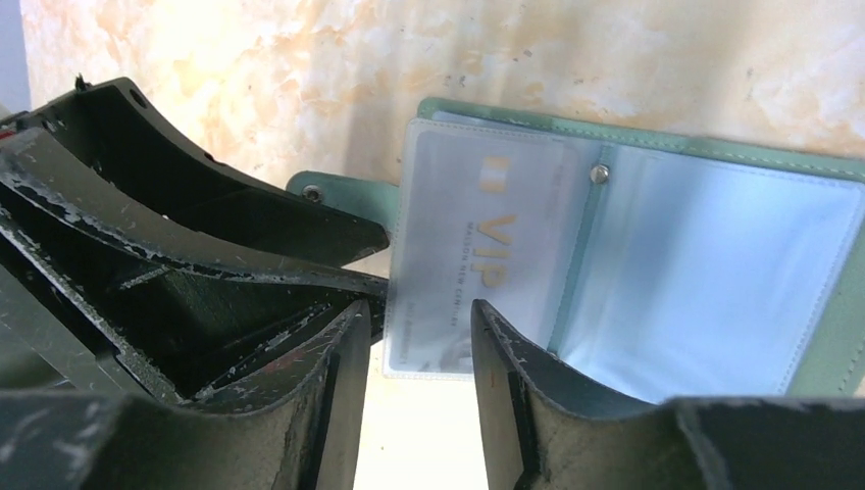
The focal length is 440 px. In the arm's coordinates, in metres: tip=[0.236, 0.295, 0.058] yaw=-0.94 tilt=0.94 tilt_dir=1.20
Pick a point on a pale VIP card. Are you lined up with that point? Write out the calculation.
Pale VIP card: at (494, 189)
Going straight down, the gripper lands at: (437, 303)
Offset right in the picture ≈ 0.017 m
Offset up in the picture ≈ 0.040 m
Picture right, in the arm's axes = (cos(yaw), sin(yaw)) = (cos(-0.94), sin(-0.94)) = (0.590, -0.808)
Picture up, in the arm's axes = (-sin(yaw), cos(yaw)) = (0.808, 0.590)
Move = offset right × picture right + offset up × picture up = 0.017 × (0.590, -0.808) + 0.040 × (0.808, 0.590) = (0.042, 0.010) m
Target = tip + move = (0.236, 0.295) + (0.042, 0.010) = (0.278, 0.305) m
Length of the move = √(0.042² + 0.010²) = 0.043 m
Lined up (within 0.02 m)? 0.043 ≥ 0.02, so no
